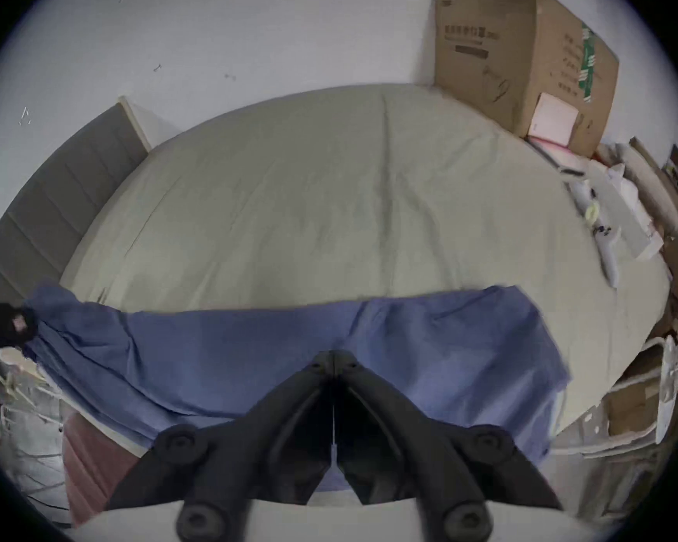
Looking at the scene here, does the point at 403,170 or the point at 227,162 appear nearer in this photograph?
the point at 403,170

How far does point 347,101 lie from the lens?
567 millimetres

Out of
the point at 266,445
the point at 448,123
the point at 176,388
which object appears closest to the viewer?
the point at 266,445

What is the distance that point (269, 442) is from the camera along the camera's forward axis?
0.155 feet

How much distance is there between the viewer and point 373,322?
18.7cm

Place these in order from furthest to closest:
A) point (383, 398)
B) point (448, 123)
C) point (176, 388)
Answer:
1. point (448, 123)
2. point (176, 388)
3. point (383, 398)

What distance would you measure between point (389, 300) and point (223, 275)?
19.3 centimetres

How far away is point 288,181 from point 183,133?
93.4 centimetres

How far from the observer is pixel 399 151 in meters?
0.35

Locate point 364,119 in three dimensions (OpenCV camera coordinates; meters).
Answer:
(0.065, -0.371, 0.456)

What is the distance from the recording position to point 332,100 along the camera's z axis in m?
0.59

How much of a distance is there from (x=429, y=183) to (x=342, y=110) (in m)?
0.40

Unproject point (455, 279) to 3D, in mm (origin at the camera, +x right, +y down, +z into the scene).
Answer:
(122, 10, 212)

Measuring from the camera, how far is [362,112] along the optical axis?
0.49m

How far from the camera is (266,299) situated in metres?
0.22

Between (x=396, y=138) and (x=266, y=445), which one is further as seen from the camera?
(x=396, y=138)

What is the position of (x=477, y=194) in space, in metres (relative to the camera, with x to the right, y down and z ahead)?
(0.210, -0.113, 0.278)

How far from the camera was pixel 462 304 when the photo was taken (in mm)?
181

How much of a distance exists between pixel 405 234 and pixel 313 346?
0.529 feet

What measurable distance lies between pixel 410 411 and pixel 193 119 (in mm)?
1286

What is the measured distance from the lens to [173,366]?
7.01 inches

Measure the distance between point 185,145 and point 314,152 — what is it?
1.985ft

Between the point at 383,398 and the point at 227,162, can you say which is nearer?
the point at 383,398
